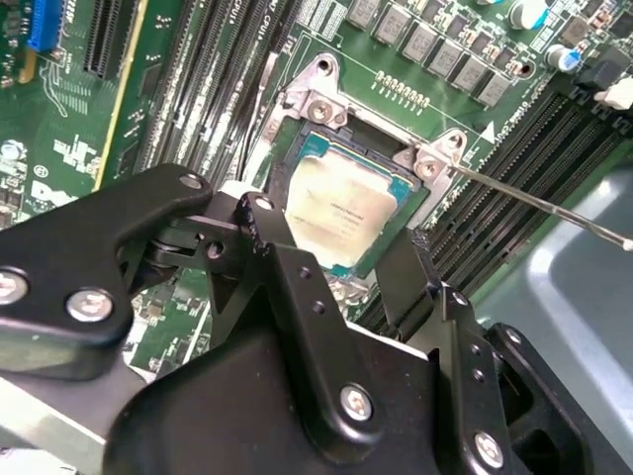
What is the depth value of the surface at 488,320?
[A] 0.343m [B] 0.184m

B

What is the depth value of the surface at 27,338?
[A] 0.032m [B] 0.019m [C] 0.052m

C

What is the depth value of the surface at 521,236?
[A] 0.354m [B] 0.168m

B

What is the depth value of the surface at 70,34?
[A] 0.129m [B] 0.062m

A

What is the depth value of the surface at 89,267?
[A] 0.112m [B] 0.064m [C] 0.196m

B

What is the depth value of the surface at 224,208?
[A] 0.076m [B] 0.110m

B

